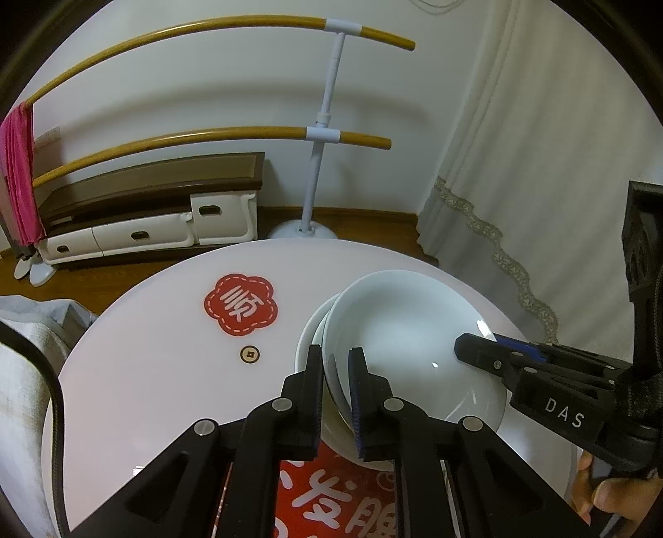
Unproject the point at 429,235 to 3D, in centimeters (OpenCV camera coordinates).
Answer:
(53.4, -30.0, 136.6)

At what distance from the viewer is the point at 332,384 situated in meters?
0.112

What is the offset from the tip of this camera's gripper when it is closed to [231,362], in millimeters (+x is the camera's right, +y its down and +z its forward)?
(-89, 29, 74)

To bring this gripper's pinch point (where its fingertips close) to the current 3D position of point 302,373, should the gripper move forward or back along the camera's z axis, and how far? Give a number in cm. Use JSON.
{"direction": "back", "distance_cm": 2.8}

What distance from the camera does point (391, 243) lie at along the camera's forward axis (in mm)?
1481

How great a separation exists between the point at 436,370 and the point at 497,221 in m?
1.077

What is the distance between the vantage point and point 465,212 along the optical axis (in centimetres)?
109.5

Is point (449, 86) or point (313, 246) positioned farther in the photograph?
point (449, 86)

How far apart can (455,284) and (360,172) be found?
126.1cm

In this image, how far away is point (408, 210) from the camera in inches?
64.87

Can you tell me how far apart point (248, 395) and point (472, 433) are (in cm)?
17.7

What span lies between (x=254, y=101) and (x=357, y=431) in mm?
1311

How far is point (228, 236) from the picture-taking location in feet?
3.596

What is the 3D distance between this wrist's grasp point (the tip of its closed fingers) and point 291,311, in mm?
126

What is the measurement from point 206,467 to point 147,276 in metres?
1.306

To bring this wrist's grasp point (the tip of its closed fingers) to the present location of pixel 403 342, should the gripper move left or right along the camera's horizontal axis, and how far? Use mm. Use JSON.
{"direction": "right", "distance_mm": 45}

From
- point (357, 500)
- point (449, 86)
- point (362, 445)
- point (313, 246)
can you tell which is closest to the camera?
point (362, 445)

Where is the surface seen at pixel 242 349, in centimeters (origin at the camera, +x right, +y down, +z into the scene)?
(-8.2, 5.4, 21.4)

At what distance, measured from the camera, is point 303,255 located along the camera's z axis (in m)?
0.298

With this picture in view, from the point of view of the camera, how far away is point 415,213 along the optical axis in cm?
166.9

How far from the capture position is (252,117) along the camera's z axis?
3.227 ft

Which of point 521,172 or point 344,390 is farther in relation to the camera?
point 521,172

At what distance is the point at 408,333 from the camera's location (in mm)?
164

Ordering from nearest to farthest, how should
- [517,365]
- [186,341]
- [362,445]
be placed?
[362,445] → [517,365] → [186,341]

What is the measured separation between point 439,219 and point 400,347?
4.189 feet

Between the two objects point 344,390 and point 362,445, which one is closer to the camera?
point 362,445

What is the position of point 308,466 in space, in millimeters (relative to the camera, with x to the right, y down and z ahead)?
(-20, 135, 161)
